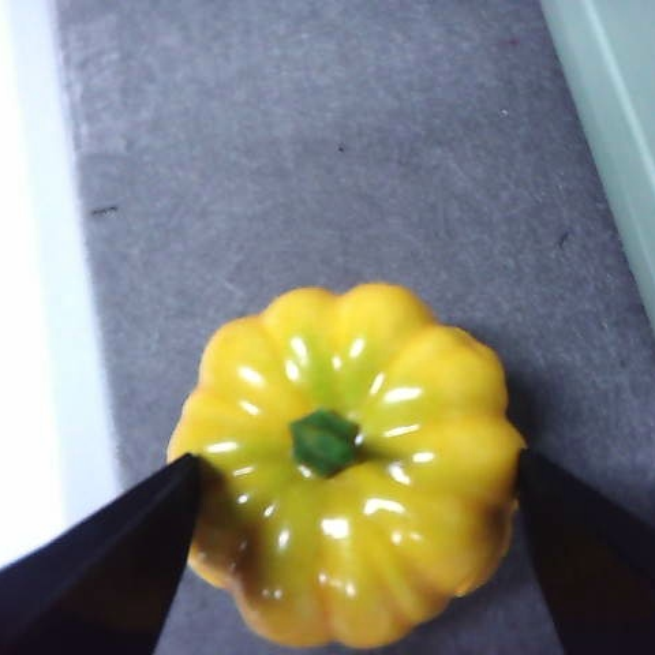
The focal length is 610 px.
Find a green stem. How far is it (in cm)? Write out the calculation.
Position in the image: (325, 440)
Endpoints: (322, 409), (330, 477)
Size in pixels = sqrt((330 - 322)^2 + (477 - 409)^2) = 68 px
Actual size ≈ 1.2 cm
Depth = focal length * actual size / size in pixels = 610 * 1.2 / 68 = 10.8 cm
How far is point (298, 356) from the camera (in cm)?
12.2
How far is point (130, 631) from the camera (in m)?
0.093
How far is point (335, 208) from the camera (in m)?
0.184
